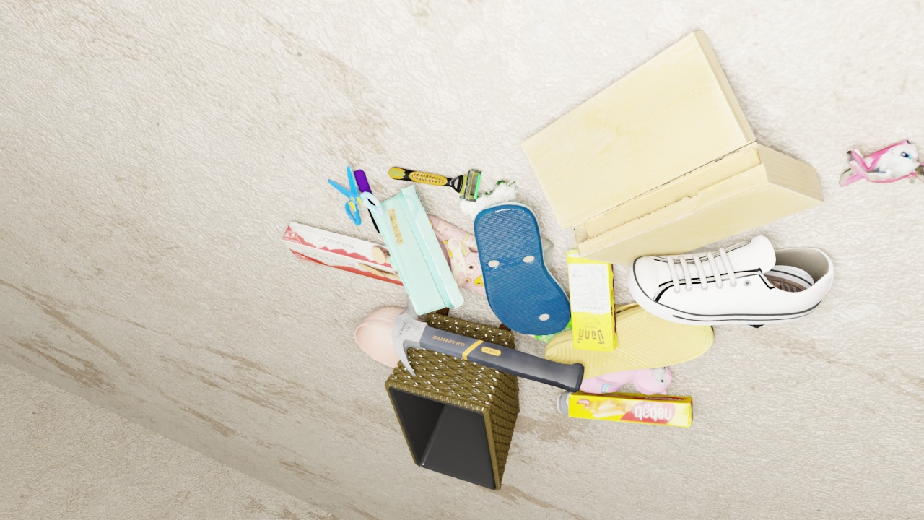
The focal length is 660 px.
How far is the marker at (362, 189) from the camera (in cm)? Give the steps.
Edges: (359, 169), (377, 231)
Real span across the view ≈ 10.2 cm
Span in the image = √((377 − 359)² + (231 − 169)²) = 65 px
Depth = focal length × real span ÷ span in the image = 660 × 10.2 ÷ 65 = 103.6 cm
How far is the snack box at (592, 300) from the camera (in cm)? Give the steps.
Edges: (575, 249), (581, 349)
Real span across the view ≈ 14.4 cm
Span in the image = √((581 − 575)² + (349 − 249)²) = 100 px
Depth = focal length × real span ÷ span in the image = 660 × 14.4 ÷ 100 = 95.0 cm
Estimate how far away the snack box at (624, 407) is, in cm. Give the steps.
Edges: (556, 404), (692, 412)
Real span across the view ≈ 23.2 cm
Span in the image = √((692 − 556)² + (412 − 404)²) = 136 px
Depth = focal length × real span ÷ span in the image = 660 × 23.2 ÷ 136 = 112.6 cm
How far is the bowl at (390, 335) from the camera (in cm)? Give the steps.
Edges: (355, 329), (419, 346)
Real span across the view ≈ 12.7 cm
Span in the image = √((419 − 355)² + (346 − 329)²) = 66 px
Depth = focal length × real span ÷ span in the image = 660 × 12.7 ÷ 66 = 127.0 cm
